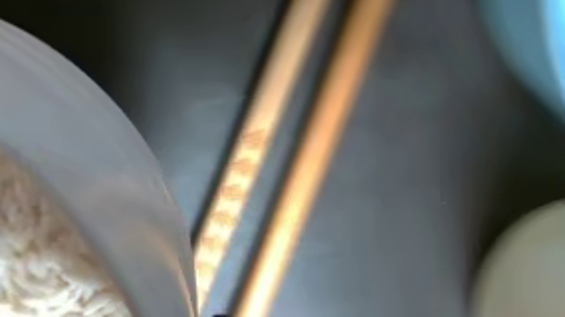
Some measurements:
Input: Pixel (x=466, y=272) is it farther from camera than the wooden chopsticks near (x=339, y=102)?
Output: yes
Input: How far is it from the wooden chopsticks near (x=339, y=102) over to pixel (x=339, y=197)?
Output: roughly 2.6 cm
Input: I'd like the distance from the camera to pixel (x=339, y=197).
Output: roughly 16.8 cm
